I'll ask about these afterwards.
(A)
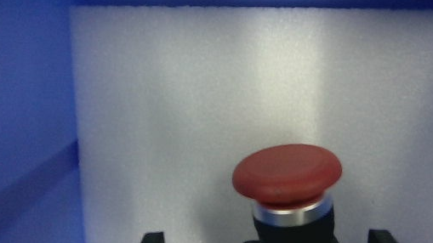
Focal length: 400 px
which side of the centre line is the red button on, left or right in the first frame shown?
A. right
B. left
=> A
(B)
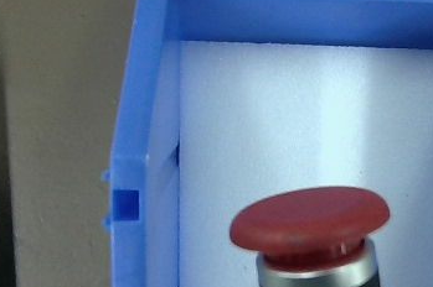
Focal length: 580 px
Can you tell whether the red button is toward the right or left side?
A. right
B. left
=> A
